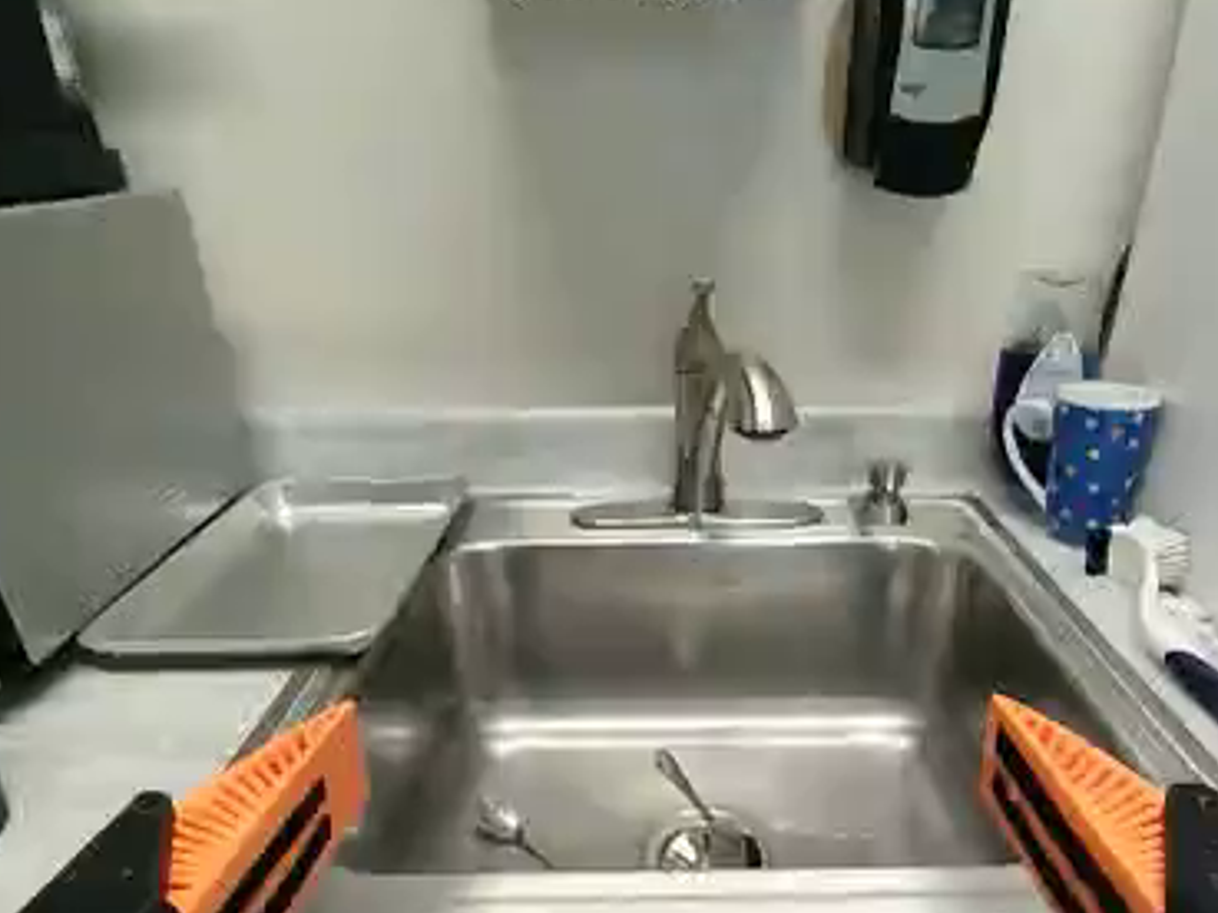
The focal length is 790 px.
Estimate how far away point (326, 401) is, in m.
0.864
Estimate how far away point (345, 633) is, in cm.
60.2
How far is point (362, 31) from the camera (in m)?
0.711
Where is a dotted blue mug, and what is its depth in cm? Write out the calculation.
Pixel: (1103, 418)
Endpoints: (1054, 534), (1102, 383)
Size in pixels = √((1102 - 1054)² + (534 - 383)²) = 158 px
Actual size ≈ 14.6 cm
Depth = focal length · actual size / size in pixels = 790 · 14.6 / 158 = 73.0 cm
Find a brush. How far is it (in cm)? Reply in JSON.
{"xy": [1146, 557], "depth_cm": 65.3}
